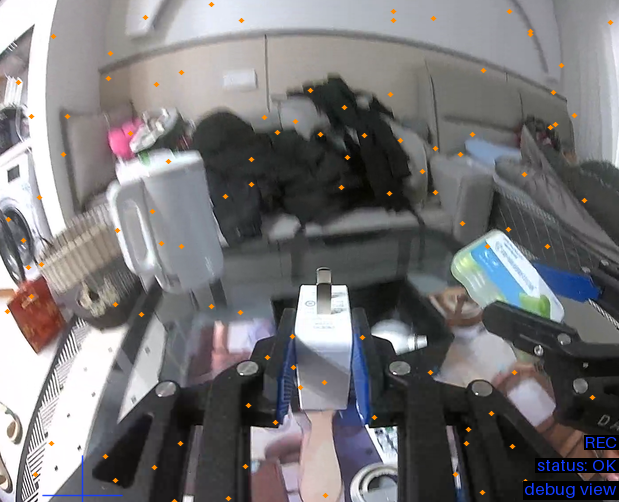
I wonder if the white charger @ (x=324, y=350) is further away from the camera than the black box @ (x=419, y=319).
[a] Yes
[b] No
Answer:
b
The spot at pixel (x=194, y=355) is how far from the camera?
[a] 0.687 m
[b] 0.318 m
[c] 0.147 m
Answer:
b
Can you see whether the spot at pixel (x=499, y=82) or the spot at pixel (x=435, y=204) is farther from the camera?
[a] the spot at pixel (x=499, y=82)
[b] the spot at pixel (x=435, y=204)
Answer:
a
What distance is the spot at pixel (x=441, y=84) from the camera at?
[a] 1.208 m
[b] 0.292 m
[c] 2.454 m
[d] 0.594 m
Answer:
a
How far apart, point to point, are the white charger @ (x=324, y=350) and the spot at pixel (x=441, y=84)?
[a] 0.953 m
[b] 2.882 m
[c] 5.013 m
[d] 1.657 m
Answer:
d
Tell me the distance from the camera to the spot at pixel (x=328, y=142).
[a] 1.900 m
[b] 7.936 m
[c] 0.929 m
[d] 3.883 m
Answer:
c
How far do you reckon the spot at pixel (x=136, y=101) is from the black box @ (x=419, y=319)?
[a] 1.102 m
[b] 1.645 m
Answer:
b
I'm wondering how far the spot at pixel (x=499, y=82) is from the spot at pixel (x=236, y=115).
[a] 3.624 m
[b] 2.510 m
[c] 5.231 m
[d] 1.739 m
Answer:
d
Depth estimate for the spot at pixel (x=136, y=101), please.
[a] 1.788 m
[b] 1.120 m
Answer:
b
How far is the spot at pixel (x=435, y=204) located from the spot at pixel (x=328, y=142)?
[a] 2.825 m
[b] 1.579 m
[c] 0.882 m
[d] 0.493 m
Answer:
d
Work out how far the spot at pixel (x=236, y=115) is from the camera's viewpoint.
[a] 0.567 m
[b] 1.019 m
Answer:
b
